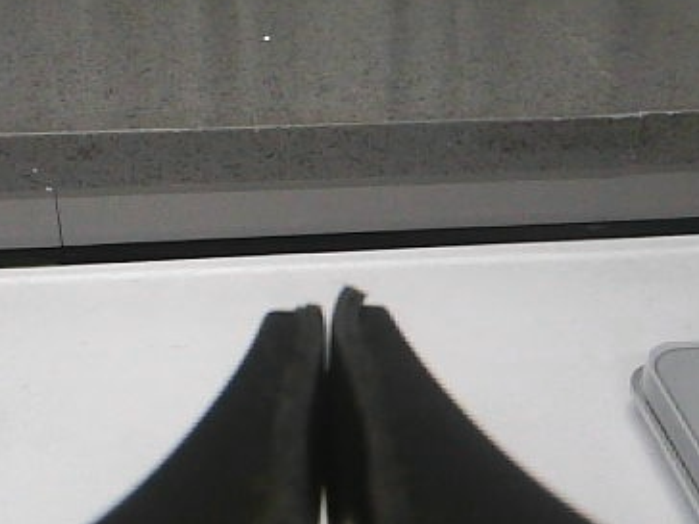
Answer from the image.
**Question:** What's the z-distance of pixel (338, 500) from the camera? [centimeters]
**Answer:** 10.5 cm

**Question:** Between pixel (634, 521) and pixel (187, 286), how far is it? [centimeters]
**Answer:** 28.8 cm

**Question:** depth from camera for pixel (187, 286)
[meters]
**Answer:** 0.592 m

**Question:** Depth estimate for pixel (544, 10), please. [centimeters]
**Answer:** 77.4 cm

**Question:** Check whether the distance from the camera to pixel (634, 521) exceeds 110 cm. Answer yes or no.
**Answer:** no

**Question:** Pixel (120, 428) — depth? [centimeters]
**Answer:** 48.9 cm

